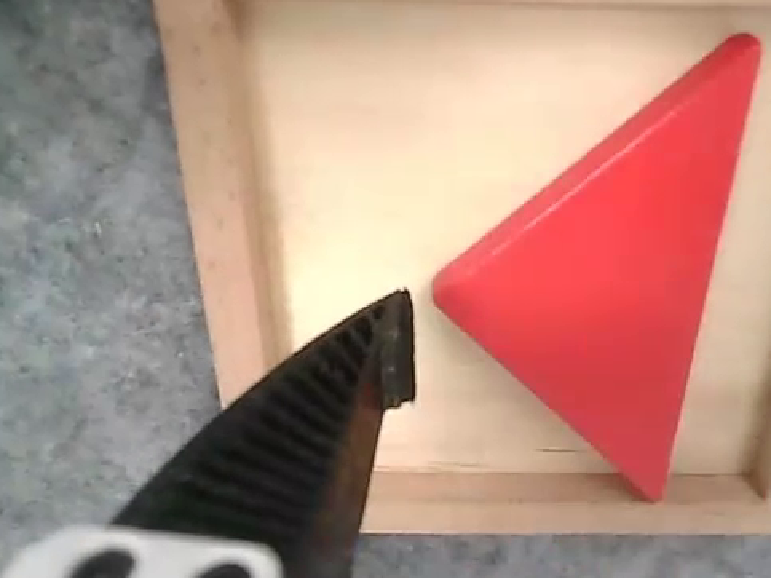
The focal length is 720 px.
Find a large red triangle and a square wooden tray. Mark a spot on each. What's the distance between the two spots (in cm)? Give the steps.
Large red triangle: pixel (620, 285), depth ≈ 13.3 cm
Square wooden tray: pixel (190, 141), depth ≈ 12.0 cm
Difference across the image ≈ 7.8 cm
Depth difference = 13.3 - 12.0 = 1.3 cm
Total distance = √(difference across the image² + depth difference²) = √(7.8² + 1.3²) = 7.9 cm
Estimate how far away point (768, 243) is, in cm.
13.9
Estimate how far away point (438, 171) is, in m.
0.130
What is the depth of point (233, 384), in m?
0.142
